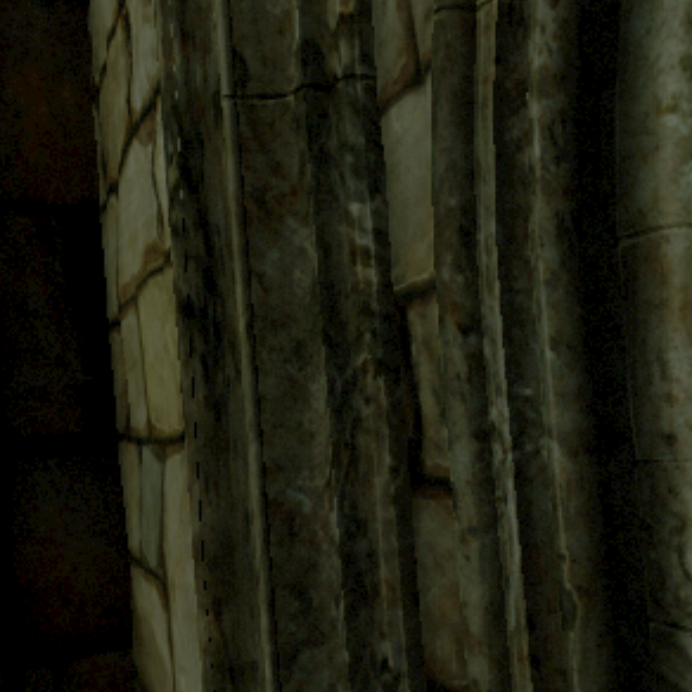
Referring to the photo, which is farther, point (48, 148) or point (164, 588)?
point (48, 148)

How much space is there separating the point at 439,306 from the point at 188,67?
0.71 metres

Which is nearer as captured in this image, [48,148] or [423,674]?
[423,674]

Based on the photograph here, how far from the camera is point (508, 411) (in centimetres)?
106

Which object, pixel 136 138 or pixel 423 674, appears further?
pixel 136 138

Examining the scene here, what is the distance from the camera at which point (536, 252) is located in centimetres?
102

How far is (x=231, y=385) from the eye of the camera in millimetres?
1443

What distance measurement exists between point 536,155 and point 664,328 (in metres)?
0.29

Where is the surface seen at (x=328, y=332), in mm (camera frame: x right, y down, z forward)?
(-26, -21, 1414)

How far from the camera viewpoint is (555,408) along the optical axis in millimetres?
984

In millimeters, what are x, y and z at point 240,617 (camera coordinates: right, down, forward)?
(-186, 495, 1393)

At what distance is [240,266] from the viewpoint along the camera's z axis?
4.74 ft

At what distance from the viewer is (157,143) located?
167 cm

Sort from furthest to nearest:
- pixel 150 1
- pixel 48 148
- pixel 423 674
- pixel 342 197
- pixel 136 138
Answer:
1. pixel 48 148
2. pixel 136 138
3. pixel 150 1
4. pixel 342 197
5. pixel 423 674

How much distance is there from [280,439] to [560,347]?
0.63 metres

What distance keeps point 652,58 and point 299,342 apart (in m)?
0.77

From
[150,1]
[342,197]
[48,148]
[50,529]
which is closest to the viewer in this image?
[342,197]

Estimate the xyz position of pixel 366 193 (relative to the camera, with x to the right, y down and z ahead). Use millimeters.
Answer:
(43, -275, 1414)

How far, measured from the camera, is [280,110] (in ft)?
4.94

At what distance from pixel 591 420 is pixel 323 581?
652mm

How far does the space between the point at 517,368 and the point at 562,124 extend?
338 millimetres

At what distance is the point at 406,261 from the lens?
1352 mm

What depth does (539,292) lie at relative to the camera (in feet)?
3.32
